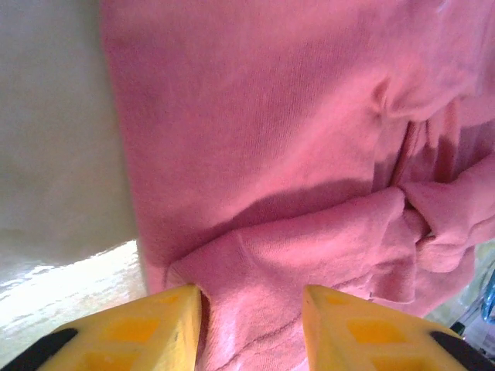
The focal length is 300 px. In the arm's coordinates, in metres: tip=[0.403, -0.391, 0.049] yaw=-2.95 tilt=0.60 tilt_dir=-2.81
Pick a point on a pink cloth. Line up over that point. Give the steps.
Pink cloth: pixel (310, 139)
Going straight down, the gripper lands at: (228, 256)
Gap right in the image ≈ 0.043 m
Gap up in the image ≈ 0.032 m
Image right, in the arm's axes = (cos(yaw), sin(yaw)) = (cos(-2.95), sin(-2.95)) = (-0.982, -0.190)
Image up, in the arm's axes = (-sin(yaw), cos(yaw)) = (0.190, -0.982)
Move = gap right × image right + gap up × image up = 0.043 × (-0.982, -0.190) + 0.032 × (0.190, -0.982) = (-0.036, -0.040) m
Goal = tip + move = (0.403, -0.391) + (-0.036, -0.040) = (0.367, -0.431) m
Length of the move = √((-0.036)² + (-0.040)²) = 0.054 m
Already lined up (within 0.02 m)? 0.054 ≥ 0.02, so no
